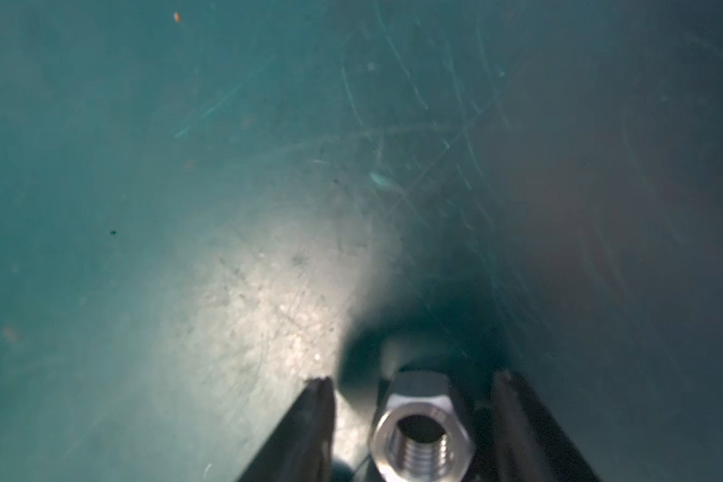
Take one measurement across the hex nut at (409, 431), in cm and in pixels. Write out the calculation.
Real size ≈ 2.6 cm
Endpoints: (374, 422), (475, 448)
Size in pixels = sqrt((475 - 374)^2 + (448 - 422)^2) = 104 px
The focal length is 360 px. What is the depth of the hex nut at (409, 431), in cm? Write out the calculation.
Depth = focal length * real size / size in pixels = 360 * 2.6 / 104 = 9.0 cm
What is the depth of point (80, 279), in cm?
11.2
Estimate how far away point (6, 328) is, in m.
0.116
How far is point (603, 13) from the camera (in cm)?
9.1
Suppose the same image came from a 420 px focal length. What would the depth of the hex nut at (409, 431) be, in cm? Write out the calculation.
Depth = focal length * real size / size in pixels = 420 * 2.6 / 104 = 10.5 cm
